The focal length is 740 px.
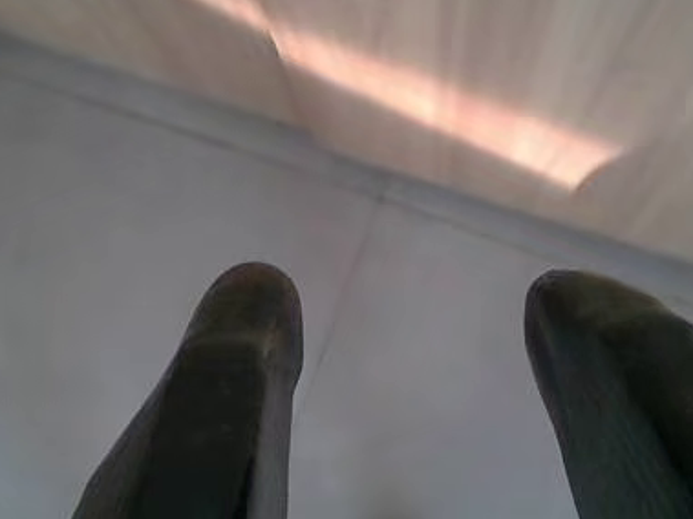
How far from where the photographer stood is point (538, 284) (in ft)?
0.335

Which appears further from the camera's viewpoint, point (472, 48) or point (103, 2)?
point (103, 2)

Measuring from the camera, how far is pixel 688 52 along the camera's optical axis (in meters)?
0.325

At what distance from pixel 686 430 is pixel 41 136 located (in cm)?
83.5

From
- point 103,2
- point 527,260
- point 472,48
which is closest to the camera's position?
point 472,48

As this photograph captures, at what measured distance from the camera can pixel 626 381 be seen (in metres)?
0.073

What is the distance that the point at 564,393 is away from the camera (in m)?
0.092

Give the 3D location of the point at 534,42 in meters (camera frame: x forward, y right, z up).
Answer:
(0.361, 0.092, 0.106)

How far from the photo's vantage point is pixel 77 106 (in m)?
0.801

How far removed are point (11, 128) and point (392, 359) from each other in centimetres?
48.9

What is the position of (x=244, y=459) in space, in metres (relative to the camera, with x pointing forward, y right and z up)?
(0.061, -0.009, -0.017)

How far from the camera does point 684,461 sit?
0.063 m

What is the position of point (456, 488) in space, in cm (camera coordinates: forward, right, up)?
(65.5, 9.6, -20.2)

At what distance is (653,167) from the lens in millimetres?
457

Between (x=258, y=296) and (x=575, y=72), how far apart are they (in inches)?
12.91

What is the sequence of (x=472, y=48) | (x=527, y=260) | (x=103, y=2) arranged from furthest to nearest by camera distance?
(x=527, y=260) → (x=103, y=2) → (x=472, y=48)

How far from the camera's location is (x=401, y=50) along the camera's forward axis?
42.3 cm

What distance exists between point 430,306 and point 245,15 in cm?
33.5

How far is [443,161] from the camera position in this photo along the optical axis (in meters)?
0.587

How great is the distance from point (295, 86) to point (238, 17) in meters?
0.093

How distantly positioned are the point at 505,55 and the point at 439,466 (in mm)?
400
